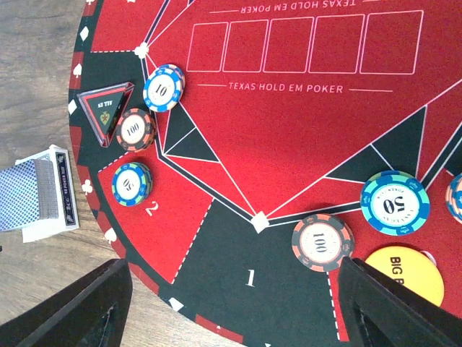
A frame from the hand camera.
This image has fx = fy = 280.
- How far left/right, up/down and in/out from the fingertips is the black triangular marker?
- Left: 13.0 cm, up: 1.0 cm, forward: 21.4 cm
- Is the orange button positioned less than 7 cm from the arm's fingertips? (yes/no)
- No
